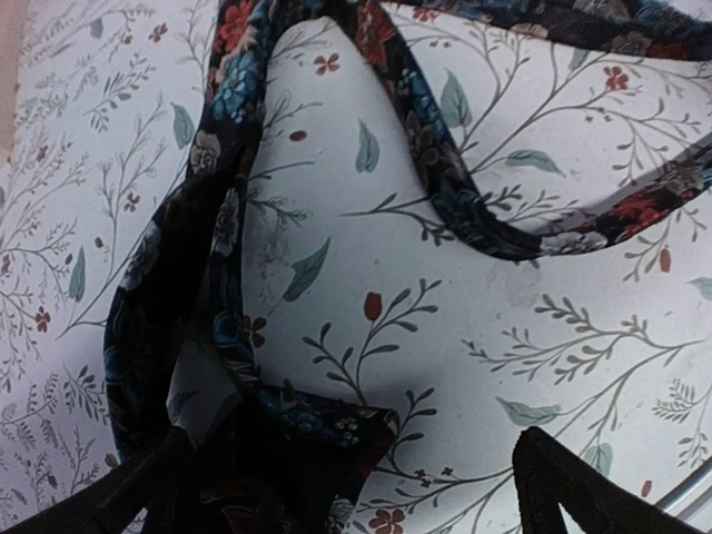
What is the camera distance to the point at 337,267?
0.514 ft

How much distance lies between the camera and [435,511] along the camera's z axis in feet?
0.442

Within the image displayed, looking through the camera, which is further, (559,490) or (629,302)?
(629,302)

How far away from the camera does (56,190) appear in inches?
7.99

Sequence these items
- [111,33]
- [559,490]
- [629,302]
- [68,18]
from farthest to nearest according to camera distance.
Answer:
1. [68,18]
2. [111,33]
3. [629,302]
4. [559,490]

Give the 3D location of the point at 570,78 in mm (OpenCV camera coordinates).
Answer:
(104, -88, 147)

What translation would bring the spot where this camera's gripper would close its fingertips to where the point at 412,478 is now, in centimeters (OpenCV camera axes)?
(2.4, 3.8, 4.5)

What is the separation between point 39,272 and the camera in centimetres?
19.7

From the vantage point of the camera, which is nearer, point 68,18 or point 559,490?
point 559,490

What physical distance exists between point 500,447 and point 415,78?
151mm

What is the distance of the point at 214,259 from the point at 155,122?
0.343ft

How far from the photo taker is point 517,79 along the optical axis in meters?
0.152

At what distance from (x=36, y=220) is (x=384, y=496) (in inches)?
11.00

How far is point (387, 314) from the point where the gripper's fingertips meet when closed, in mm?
66

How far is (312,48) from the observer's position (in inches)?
6.87

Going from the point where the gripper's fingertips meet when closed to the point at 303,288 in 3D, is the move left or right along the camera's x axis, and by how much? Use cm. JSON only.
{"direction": "left", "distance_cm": 2.1}

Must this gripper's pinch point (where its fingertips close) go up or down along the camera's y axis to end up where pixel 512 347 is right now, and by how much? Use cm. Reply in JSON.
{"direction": "up", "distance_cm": 1.8}

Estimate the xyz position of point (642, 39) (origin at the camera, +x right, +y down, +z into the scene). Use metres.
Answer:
(0.144, -0.110, 0.127)

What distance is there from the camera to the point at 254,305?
0.531ft

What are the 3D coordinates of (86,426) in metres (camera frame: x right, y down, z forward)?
(-0.160, 0.099, 0.174)

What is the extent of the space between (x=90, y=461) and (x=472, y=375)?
0.732ft

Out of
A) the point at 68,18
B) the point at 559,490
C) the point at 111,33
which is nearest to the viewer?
the point at 559,490

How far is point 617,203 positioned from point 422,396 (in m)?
0.118

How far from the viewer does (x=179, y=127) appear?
0.184 metres

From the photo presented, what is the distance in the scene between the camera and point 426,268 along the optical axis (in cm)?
14.9

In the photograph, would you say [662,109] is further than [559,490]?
Yes

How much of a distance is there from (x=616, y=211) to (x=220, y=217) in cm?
16.2
